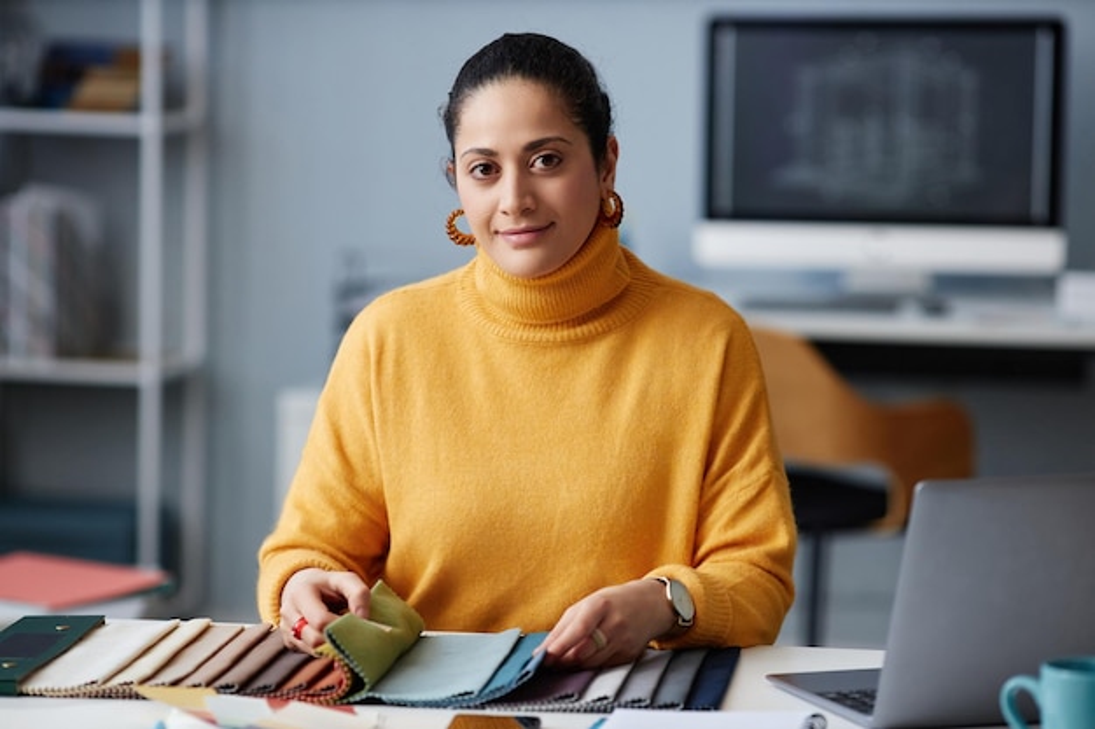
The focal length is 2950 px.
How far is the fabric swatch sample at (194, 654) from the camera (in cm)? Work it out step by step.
Edges: (145, 684), (242, 626)
True span: about 8.8 cm
Span in pixels = sqrt((242 - 145)^2 + (684 - 626)^2) = 113 px
Distance = focal length * true span / span in pixels = 2950 * 8.8 / 113 = 229.7 cm
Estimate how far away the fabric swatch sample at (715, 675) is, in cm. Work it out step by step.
Edges: (726, 648), (700, 710)
True span: about 5.2 cm
Span in pixels = sqrt((726 - 700)^2 + (710 - 648)^2) = 67 px
Distance = focal length * true span / span in pixels = 2950 * 5.2 / 67 = 229.0 cm
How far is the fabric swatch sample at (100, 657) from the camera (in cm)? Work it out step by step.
Edges: (21, 691), (180, 622)
True span: about 13.5 cm
Span in pixels = sqrt((180 - 21)^2 + (691 - 622)^2) = 173 px
Distance = focal length * true span / span in pixels = 2950 * 13.5 / 173 = 230.2 cm
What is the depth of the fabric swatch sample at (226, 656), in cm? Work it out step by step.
Edges: (192, 687), (264, 624)
True span: about 7.4 cm
Span in pixels = sqrt((264 - 192)^2 + (687 - 624)^2) = 96 px
Distance = focal length * true span / span in pixels = 2950 * 7.4 / 96 = 227.4 cm
